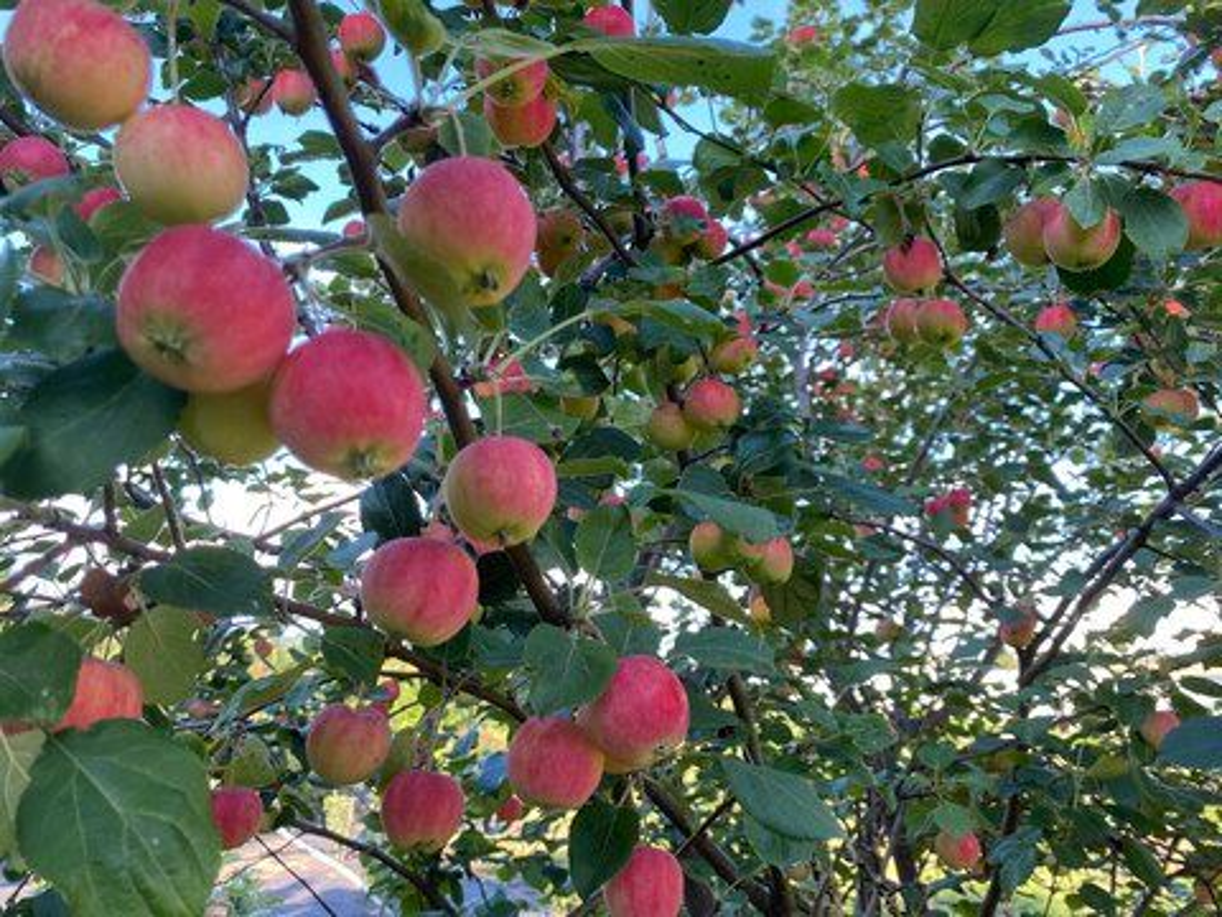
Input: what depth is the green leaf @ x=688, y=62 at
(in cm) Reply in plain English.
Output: 54.6cm.
